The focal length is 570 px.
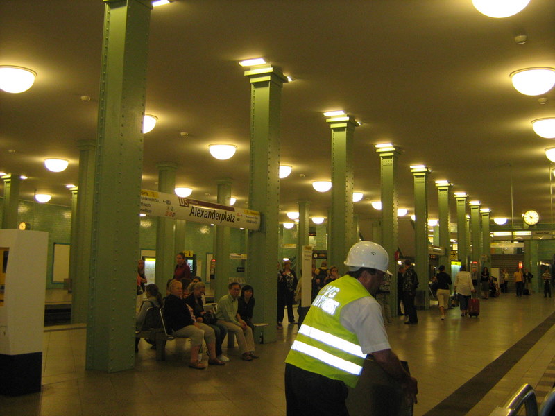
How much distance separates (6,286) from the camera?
615 cm

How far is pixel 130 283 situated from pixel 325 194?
22620 millimetres

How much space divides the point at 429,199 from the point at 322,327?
2807 cm

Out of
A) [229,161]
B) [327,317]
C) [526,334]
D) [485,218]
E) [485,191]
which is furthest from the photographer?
[485,218]

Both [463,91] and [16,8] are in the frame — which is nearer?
[16,8]

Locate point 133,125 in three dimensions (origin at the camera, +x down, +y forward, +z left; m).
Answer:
(-1.13, 7.79, 1.97)

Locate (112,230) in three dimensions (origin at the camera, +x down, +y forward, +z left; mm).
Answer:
(293, 7387, 2139)

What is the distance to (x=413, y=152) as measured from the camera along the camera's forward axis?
18.9m

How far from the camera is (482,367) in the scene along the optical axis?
28.6ft

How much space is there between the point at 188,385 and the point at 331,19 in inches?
231

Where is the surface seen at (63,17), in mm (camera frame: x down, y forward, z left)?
(-3038, 9078, 3414)

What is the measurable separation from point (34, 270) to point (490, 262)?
3284 cm

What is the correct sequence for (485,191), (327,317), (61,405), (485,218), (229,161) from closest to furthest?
(327,317)
(61,405)
(229,161)
(485,191)
(485,218)

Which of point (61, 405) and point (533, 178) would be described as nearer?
point (61, 405)

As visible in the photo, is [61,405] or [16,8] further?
[16,8]

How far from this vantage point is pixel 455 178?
2397cm

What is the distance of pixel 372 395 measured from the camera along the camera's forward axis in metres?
3.13

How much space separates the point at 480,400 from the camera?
6.69 metres

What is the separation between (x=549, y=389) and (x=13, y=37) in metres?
9.99

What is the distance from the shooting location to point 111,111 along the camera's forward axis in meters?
7.58

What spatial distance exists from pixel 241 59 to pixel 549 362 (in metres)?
7.64

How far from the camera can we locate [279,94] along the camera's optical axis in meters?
11.4

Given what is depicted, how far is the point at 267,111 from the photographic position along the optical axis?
436 inches
